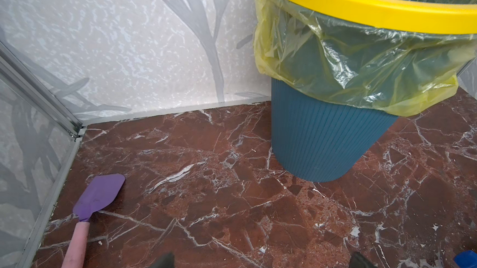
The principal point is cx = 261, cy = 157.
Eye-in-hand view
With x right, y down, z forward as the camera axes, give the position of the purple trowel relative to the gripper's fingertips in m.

(-0.305, 0.008, 0.256)

